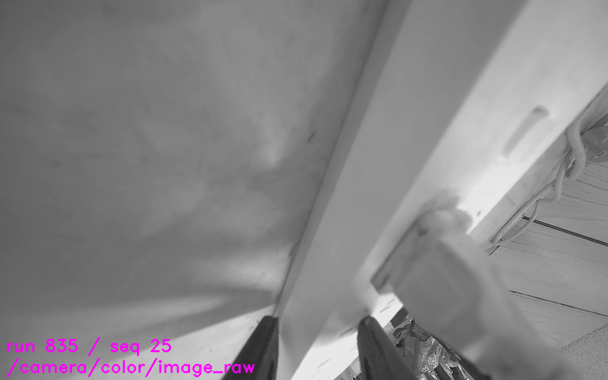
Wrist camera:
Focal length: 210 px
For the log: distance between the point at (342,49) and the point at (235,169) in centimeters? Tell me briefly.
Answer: Estimated: 3.3 cm.
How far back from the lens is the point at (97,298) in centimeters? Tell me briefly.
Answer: About 4.9 cm from the camera.
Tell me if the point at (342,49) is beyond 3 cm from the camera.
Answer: Yes.
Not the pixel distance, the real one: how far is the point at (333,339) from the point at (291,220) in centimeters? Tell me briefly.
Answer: I get 5.3 cm.
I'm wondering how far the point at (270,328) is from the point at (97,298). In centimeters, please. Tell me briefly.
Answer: Close to 5.3 cm.
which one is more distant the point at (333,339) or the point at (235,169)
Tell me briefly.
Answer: The farther one is the point at (333,339).
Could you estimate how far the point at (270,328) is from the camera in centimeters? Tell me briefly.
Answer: Roughly 8.0 cm.
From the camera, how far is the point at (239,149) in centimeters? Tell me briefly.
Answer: Maybe 4.6 cm.
